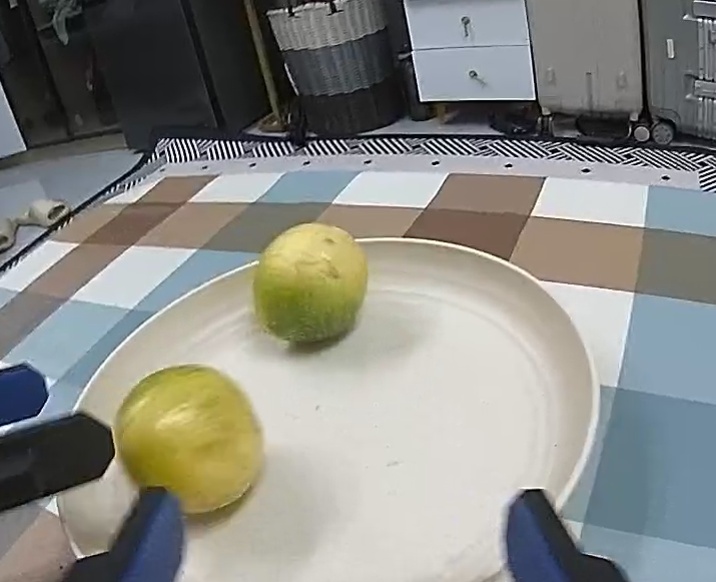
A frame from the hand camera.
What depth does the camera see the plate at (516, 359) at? 25 centimetres
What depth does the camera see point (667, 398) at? 22 centimetres
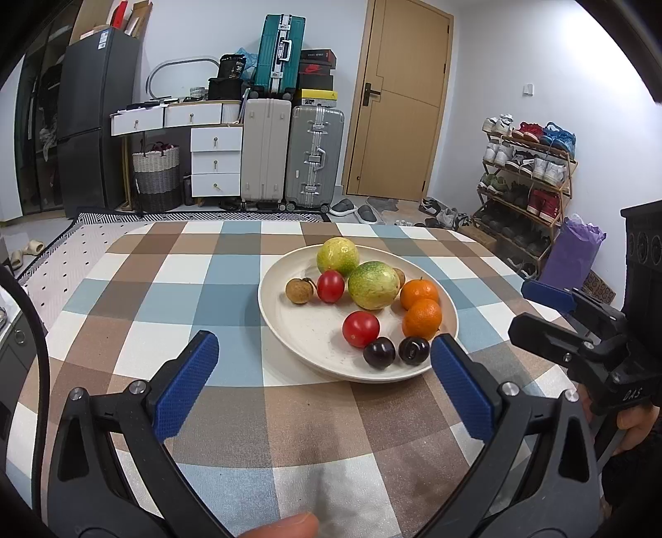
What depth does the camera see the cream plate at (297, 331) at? 25 centimetres
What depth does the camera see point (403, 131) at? 217 centimetres
